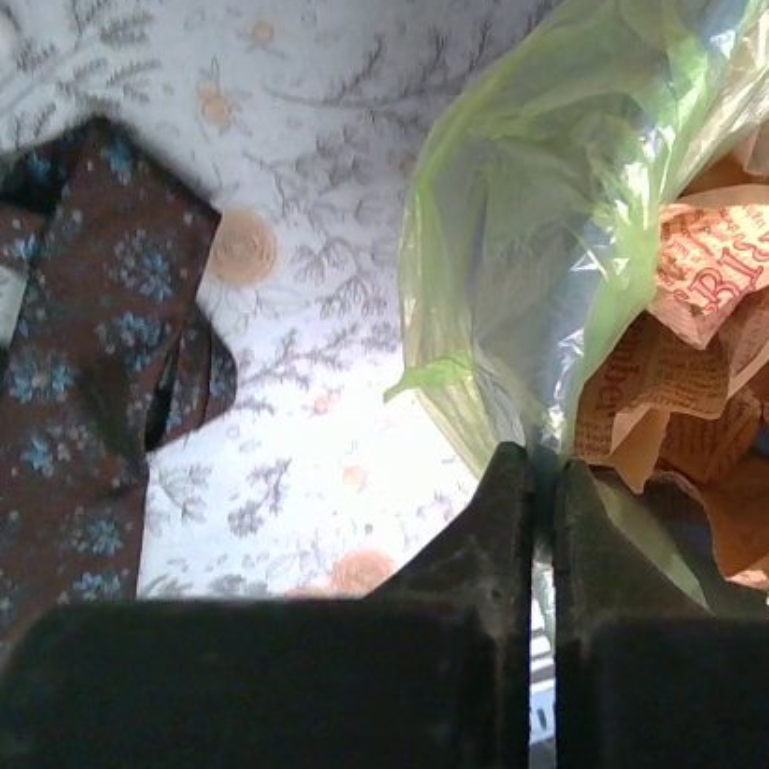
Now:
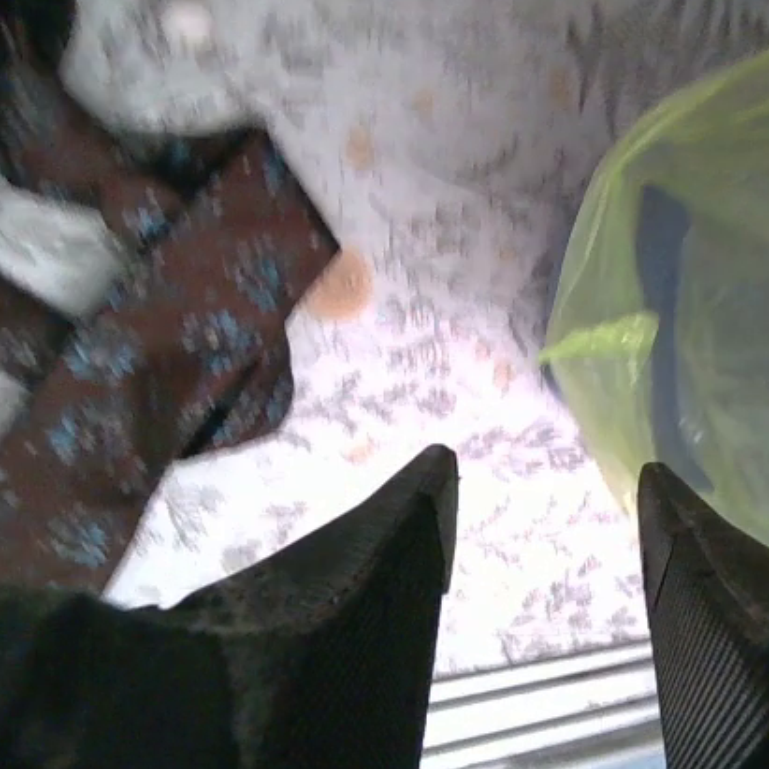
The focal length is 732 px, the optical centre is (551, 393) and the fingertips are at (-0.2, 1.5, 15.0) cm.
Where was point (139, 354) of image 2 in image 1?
[72, 366]
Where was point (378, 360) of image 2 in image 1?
[308, 310]
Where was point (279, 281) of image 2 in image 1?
[169, 268]
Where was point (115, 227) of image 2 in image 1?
[0, 259]
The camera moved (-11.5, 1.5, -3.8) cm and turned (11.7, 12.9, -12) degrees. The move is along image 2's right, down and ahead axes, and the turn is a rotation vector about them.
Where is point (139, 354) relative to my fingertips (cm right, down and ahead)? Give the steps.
In image 1: (72, 366)
Lens distortion: small
Corrected for the turn = (72, 366) rotated by (-11.7, -12.9, 12) degrees = (-204, 386)
Shift in x = -204 - 139 = -343 px
Pixels from centre = -204 - 551 = -755 px
Depth = (focal length * move right - pixels from centre * move ahead) / shift = (732 * (-11.5) - (-755) * (-3.8)) / (-343) = (-8418 - 2869) / (-343) = -11287 / (-343) = 32.9 cm
Right of the camera ~ -18.7 cm
Down from the camera ~ -1.8 cm
Offset = (right, down, depth) - fingertips = (-18.7, -1.8, 32.9) - (-0.2, 1.5, 15.0) = (-18.5, -3.3, 17.9) cm
Would closing now pinch that exact spot? no
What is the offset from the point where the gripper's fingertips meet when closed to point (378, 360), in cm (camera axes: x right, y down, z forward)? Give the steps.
In image 1: (308, 310)
Lens distortion: small
Corrected for the turn = (308, 310) rotated by (-11.7, -12.9, 12) degrees = (121, 387)
Shift in x = 121 - 378 = -257 px
Pixels from centre = 121 - 551 = -430 px
Depth = (focal length * move right - pixels from centre * move ahead) / shift = (732 * (-11.5) - (-430) * (-3.8)) / (-257) = (-8418 - 1634) / (-257) = -10052 / (-257) = 39.1 cm
Right of the camera = (x - centre x) * depth / focal length = (378 - 551) * 39.1 / 732 = -9.2 cm
Down from the camera = (y - centre y) * depth / focal length = (360 - 393) * 39.1 / 732 = -1.8 cm
Offset = (right, down, depth) - fingertips = (-9.2, -1.8, 39.1) - (-0.2, 1.5, 15.0) = (-9.0, -3.3, 24.1) cm
Would closing now pinch that exact spot? no
